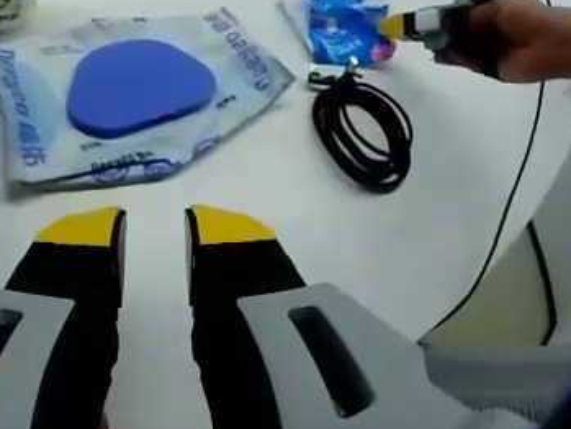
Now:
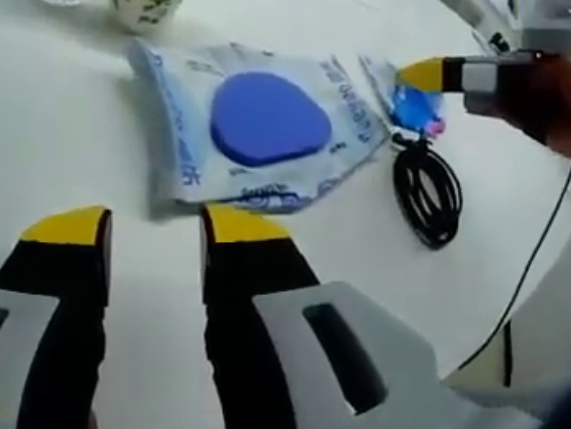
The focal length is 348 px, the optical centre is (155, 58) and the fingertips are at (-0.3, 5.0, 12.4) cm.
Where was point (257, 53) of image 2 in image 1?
[125, 21]
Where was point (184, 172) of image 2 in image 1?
[26, 154]
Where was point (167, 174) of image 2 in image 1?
[8, 159]
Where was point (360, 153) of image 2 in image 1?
[256, 102]
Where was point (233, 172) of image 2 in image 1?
[85, 147]
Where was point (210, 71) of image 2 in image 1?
[69, 51]
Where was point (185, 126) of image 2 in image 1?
[32, 111]
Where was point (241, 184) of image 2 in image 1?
[92, 158]
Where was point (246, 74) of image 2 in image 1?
[110, 45]
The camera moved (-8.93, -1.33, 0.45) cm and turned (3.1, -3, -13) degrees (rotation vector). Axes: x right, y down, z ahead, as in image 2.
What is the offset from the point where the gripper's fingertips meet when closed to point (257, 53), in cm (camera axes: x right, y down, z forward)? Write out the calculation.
In image 1: (125, 21)
Lens distortion: small
Corrected for the turn = (125, 21) rotated by (-3.1, 3, 13) degrees = (150, 36)
Parallax in x = 150 − 257 = -107 px
Pixels from centre = 150 − 155 = -5 px
Depth = (focal length × move right − pixels from centre × move ahead) / parallax = (348 × (-8.93) − (-5) × 0.45) / (-107) = (-3107.64 − (-2.25)) / (-107) = -3105.39 / (-107) = 29.0 cm
Right of the camera ≈ 8.8 cm
Down from the camera ≈ -0.5 cm
Offset = (right, down, depth) − fingertips = (8.8, -0.5, 29.0) − (-0.3, 5.0, 12.4) = (9.1, -5.5, 16.6) cm
Would closing now pinch that exact spot? no
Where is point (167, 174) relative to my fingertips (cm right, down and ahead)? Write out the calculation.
In image 1: (8, 159)
Lens distortion: too large to triangulate
Estimated depth ≈ 17.4 cm
Right of the camera ≈ 0.6 cm
Down from the camera ≈ 6.0 cm
Offset = (right, down, depth) − fingertips = (0.6, 6.0, 17.4) − (-0.3, 5.0, 12.4) = (0.9, 1.0, 5.0) cm
Would closing now pinch that exact spot? no
